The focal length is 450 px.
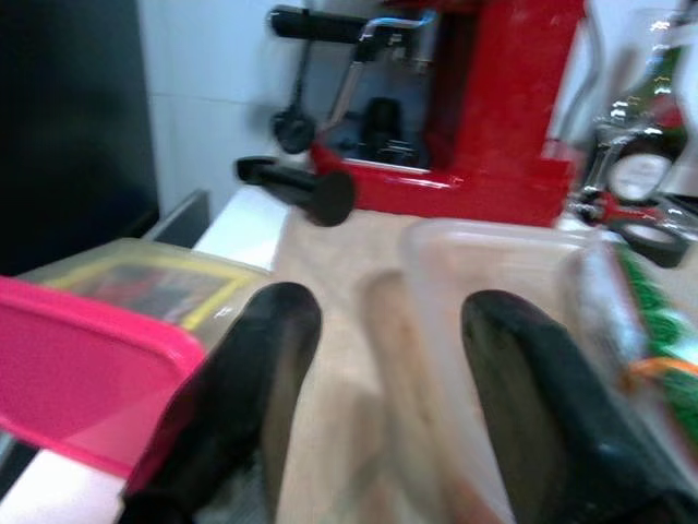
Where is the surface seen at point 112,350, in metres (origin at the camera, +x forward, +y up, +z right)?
(0.130, -0.026, -0.071)

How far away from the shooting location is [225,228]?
34.6cm

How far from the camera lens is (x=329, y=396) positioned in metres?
0.18

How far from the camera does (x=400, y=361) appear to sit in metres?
0.21

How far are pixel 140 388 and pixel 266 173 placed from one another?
12.20 inches

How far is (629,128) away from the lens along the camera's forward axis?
1.517 ft

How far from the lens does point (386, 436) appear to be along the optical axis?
0.545 ft

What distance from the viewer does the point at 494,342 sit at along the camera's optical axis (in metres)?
0.08

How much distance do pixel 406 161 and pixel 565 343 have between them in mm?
382

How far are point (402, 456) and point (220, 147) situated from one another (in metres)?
0.55

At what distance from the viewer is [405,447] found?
0.16 m

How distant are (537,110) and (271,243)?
252mm

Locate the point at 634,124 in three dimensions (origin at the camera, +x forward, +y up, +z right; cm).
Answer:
(46.2, 14.7, 29.7)

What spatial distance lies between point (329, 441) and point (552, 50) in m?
0.35

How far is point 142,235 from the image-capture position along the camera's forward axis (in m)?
0.51

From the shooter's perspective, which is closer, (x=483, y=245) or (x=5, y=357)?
(x=5, y=357)

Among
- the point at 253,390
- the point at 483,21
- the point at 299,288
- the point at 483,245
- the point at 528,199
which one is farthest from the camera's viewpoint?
the point at 528,199

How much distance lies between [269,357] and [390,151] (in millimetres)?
419

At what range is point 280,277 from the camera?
275 millimetres

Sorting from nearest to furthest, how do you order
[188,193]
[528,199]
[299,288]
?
[299,288], [528,199], [188,193]

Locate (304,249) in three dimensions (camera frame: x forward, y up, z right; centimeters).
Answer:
(32.1, 1.1, -3.5)

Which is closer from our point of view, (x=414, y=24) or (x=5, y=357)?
(x=5, y=357)

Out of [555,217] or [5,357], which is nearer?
[5,357]
